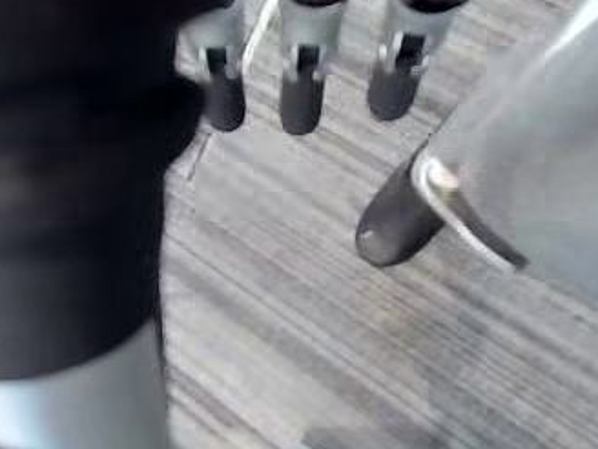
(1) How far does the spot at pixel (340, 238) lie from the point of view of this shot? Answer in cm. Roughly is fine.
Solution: about 55 cm
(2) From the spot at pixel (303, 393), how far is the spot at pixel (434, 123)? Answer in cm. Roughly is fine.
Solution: about 31 cm
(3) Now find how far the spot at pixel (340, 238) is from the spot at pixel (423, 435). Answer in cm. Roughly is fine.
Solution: about 21 cm
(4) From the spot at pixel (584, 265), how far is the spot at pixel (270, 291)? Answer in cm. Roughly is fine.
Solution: about 44 cm
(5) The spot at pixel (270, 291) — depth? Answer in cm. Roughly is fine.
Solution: about 58 cm
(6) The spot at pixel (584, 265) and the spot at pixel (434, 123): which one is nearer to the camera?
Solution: the spot at pixel (584, 265)
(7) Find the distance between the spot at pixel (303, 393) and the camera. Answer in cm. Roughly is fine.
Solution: about 58 cm
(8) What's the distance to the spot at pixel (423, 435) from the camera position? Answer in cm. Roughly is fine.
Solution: about 53 cm
